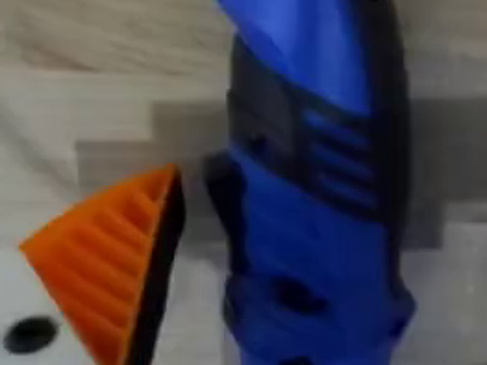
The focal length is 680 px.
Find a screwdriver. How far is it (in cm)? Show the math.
Pixel: (300, 189)
Edges: (216, 213), (407, 206)
Size in pixels = √((407 - 216)² + (213 - 206)²) = 191 px
Physical size ≈ 5.1 cm
Distance from the camera = focal length × physical size / size in pixels = 680 × 5.1 / 191 = 18.2 cm
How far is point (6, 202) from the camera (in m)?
0.209
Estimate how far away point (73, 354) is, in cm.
13.5
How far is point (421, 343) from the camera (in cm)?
24.3
